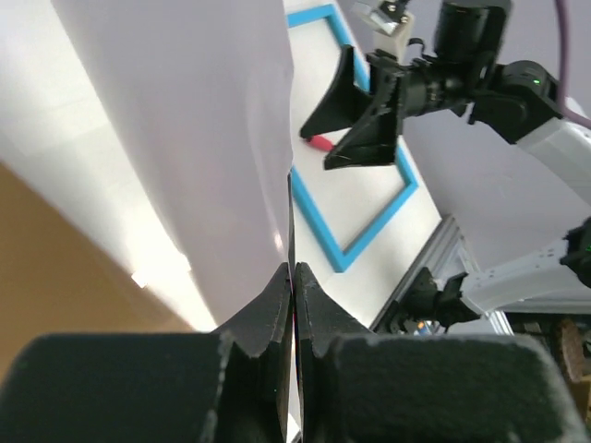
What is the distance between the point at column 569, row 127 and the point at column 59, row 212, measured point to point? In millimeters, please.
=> 556
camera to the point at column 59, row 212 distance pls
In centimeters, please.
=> 38.9
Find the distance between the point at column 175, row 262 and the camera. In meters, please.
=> 0.465
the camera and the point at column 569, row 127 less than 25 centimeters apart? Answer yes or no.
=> No
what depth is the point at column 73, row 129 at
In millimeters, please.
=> 411
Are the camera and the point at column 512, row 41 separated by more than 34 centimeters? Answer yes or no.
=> Yes
